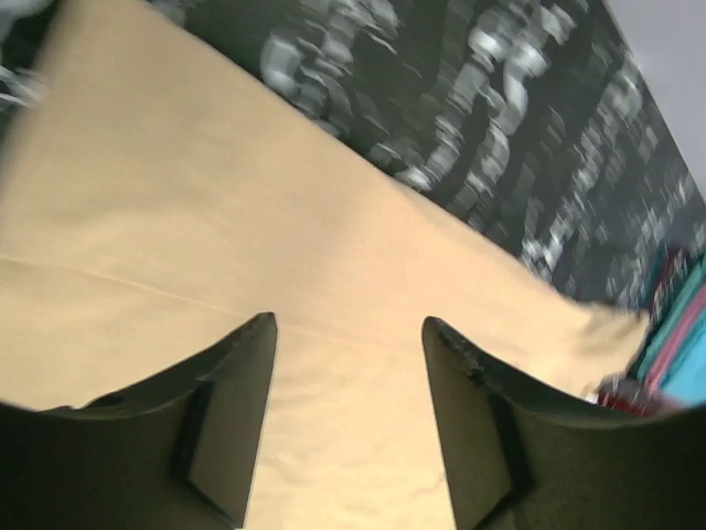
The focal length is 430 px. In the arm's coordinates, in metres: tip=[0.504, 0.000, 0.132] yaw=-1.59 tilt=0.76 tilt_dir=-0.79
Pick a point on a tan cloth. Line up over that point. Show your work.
Tan cloth: at (174, 207)
Spot straight below the gripper: (235, 243)
Offset right in the image ≈ -0.029 m
Offset up in the image ≈ 0.023 m
Image right, in the arm's axes = (cos(yaw), sin(yaw)) = (cos(-1.59), sin(-1.59)) = (-0.019, -1.000)
Image up, in the arm's axes = (-sin(yaw), cos(yaw)) = (1.000, -0.019)
Move = offset right * image right + offset up * image up = -0.029 * (-0.019, -1.000) + 0.023 * (1.000, -0.019) = (0.024, 0.029) m
New position = tip + move = (0.504, 0.000) + (0.024, 0.029) = (0.528, 0.029) m
Length of the move = sqrt(0.024^2 + 0.029^2) = 0.038 m
Lined up to begin with (within 0.02 m)? 0.038 >= 0.02, so no
